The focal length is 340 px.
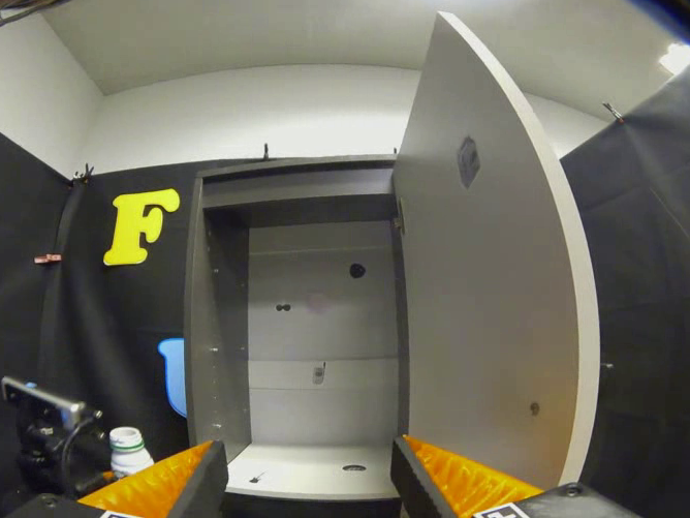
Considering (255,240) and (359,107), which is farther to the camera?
(359,107)

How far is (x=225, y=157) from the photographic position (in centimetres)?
109.3

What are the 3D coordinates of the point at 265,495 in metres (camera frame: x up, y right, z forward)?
(-0.420, -0.113, 0.383)

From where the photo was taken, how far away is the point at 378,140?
1.19 metres

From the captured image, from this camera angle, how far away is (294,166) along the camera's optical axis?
0.50 m

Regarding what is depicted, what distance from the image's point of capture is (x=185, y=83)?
4.092 feet

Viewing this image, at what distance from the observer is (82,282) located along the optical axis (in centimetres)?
74.8

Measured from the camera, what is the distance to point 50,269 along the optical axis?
0.73 metres

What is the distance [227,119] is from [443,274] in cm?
122.5

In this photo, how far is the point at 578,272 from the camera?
0.12 m

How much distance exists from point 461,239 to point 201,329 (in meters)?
0.39

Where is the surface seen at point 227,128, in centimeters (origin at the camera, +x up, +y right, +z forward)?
(59.4, -43.8, 115.3)

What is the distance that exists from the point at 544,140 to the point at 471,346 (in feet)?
0.55

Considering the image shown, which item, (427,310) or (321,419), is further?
(321,419)

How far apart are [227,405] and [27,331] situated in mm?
759

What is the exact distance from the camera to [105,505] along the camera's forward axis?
0.05 meters

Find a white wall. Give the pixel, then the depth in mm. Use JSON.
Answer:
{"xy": [250, 116], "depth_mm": 1192}

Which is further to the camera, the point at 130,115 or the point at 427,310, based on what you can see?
the point at 130,115
